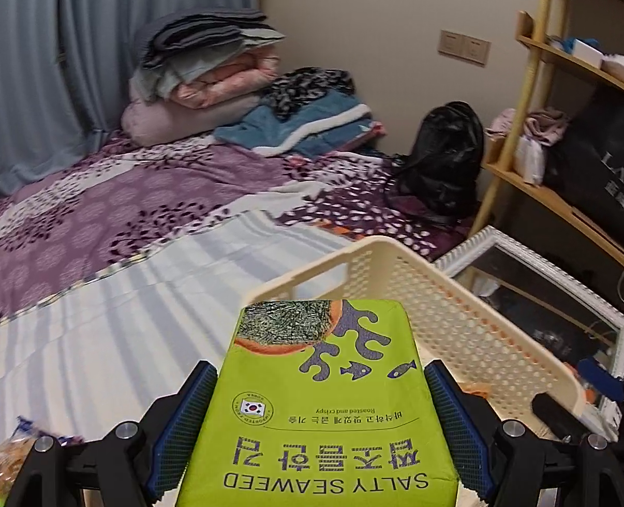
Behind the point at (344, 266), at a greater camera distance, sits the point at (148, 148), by 74 centimetres.
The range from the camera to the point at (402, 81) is 100 centimetres.
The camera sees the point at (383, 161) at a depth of 107 centimetres.
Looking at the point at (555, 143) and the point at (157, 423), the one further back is the point at (555, 143).
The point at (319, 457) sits 8 centimetres from the camera.
